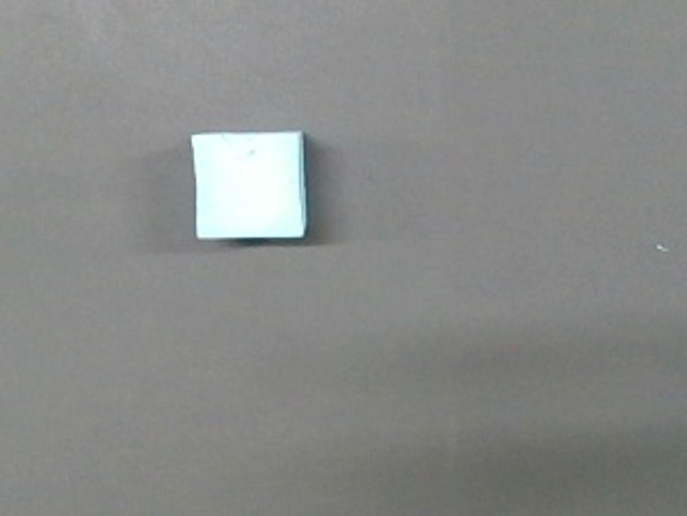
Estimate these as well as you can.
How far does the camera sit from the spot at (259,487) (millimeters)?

591 millimeters

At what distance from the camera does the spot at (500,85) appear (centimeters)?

55.6 centimeters

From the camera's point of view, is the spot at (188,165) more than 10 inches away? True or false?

true

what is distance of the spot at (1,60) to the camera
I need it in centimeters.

55.0 centimeters

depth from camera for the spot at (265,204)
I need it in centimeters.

51.1 centimeters

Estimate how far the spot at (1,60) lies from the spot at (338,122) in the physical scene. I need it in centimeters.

21.0 centimeters

